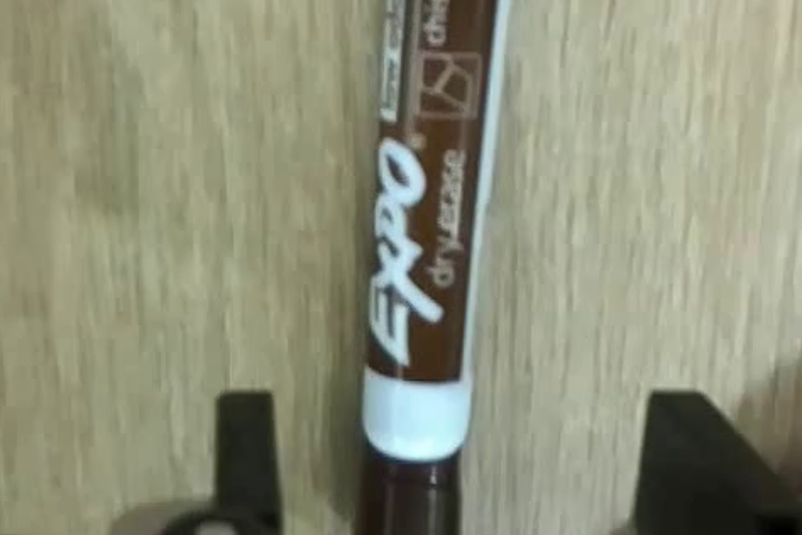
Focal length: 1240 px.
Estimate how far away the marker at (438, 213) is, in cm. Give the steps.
Actual size ~ 1.5 cm
Endpoints: (374, 207), (482, 218)
Size in pixels = sqrt((482 - 374)**2 + (218 - 207)**2) = 109 px
Depth = focal length * actual size / size in pixels = 1240 * 1.5 / 109 = 17.1 cm
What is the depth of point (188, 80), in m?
0.187
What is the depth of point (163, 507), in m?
0.196
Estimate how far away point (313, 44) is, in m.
0.185
